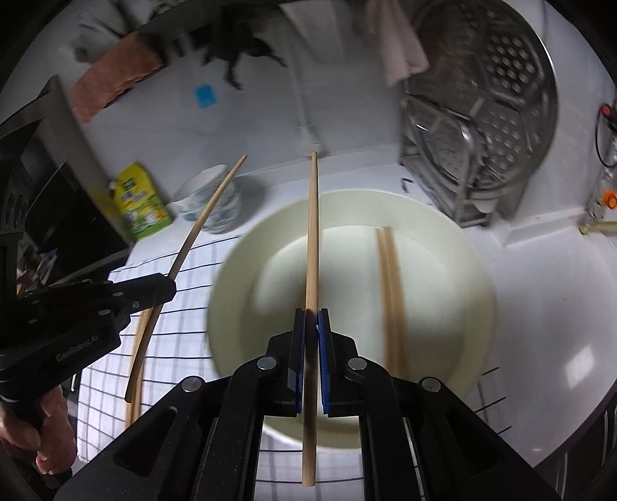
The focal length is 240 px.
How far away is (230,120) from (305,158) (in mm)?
173

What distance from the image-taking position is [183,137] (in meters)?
0.382

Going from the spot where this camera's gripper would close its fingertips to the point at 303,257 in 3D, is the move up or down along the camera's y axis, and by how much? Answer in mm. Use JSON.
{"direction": "up", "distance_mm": 44}

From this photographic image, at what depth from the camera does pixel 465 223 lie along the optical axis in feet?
1.031

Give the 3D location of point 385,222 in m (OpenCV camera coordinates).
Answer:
(0.104, -0.055, 0.312)

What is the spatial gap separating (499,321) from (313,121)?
0.451 meters

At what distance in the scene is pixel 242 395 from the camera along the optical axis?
60 millimetres

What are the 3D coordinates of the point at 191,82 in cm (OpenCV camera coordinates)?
(-21.4, -32.8, 29.6)

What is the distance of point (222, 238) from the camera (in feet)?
1.267

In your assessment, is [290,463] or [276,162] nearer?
[290,463]

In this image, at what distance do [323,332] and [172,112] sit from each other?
0.483m

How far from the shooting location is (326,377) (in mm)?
75

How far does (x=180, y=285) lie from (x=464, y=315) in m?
0.423

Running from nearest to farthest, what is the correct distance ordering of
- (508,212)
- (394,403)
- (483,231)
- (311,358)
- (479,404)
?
(394,403), (311,358), (479,404), (508,212), (483,231)

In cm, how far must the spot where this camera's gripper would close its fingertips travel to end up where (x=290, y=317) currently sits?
14.4

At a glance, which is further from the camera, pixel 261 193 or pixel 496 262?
pixel 261 193

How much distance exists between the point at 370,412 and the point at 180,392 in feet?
0.188

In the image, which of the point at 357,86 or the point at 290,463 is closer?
the point at 290,463

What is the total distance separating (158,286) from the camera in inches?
5.50

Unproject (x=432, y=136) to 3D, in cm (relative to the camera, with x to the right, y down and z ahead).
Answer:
(20.1, -20.6, 30.8)

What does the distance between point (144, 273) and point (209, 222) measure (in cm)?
18.5

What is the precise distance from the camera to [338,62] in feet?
0.987

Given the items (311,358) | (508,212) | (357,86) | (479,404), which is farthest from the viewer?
(357,86)

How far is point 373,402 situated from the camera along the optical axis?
0.192 ft

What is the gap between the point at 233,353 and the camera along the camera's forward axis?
23.4 cm

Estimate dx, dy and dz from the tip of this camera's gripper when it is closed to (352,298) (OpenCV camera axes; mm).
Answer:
(48, 4, 138)

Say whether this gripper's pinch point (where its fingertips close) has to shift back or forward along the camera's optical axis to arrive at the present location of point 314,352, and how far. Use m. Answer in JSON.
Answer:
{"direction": "back", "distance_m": 0.023}
